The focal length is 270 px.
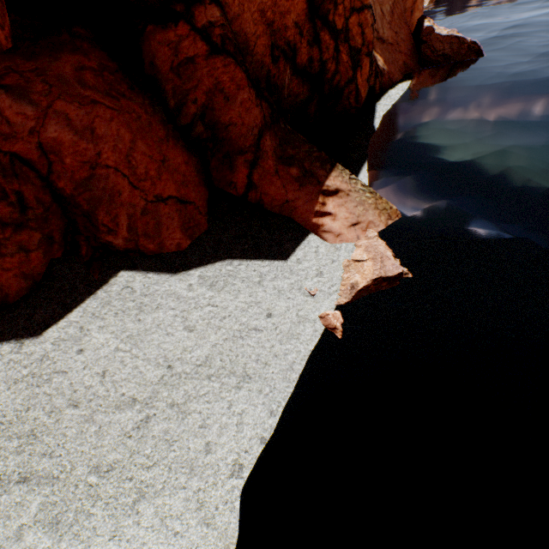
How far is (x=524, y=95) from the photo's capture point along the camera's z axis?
54.3 ft

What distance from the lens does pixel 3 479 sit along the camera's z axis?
5730 millimetres

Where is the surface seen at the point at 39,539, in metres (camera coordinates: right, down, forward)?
(-4.49, 5.06, 5.23)

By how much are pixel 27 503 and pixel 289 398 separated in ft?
18.9

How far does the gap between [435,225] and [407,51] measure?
20292 mm

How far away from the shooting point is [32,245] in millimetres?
7867

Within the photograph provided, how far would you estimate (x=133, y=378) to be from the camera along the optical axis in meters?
6.90

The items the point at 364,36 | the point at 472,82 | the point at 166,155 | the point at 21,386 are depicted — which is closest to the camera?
the point at 21,386

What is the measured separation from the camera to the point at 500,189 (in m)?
11.2

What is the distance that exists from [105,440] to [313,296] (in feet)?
21.4

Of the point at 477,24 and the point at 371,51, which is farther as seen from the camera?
the point at 477,24

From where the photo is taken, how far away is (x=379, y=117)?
57.8ft

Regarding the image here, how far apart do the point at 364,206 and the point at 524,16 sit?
37.1 metres

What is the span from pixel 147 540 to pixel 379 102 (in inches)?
935

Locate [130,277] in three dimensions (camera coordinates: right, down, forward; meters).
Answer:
(-4.31, 0.09, 8.23)

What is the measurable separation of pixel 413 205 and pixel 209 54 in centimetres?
988

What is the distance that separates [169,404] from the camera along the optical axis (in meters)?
6.70

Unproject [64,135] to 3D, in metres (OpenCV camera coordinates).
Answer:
(-6.23, -4.12, 8.16)

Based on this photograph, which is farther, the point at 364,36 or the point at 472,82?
the point at 472,82

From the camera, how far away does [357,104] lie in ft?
56.0

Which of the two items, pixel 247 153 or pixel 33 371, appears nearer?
pixel 33 371

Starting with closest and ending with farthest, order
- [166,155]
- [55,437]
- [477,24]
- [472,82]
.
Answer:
[55,437], [166,155], [472,82], [477,24]

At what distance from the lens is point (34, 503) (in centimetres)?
554
